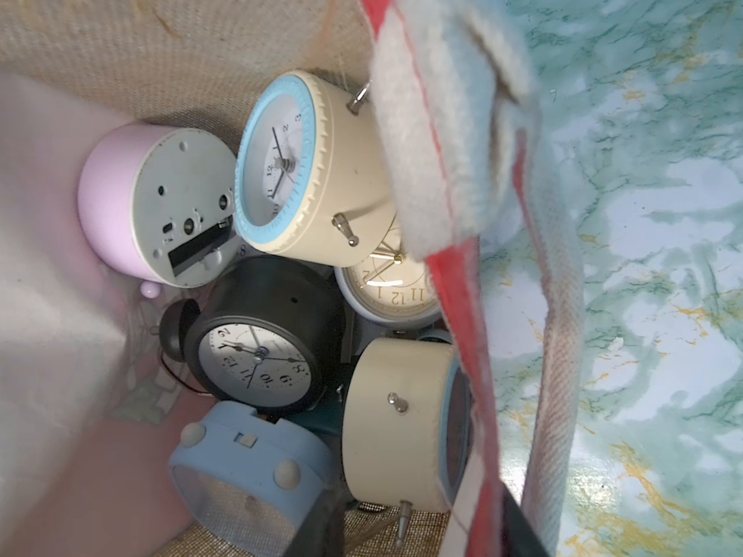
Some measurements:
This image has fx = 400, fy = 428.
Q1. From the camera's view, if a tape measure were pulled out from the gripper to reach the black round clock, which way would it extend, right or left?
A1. Left.

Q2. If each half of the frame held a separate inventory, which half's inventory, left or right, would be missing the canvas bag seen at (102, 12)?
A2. Right.

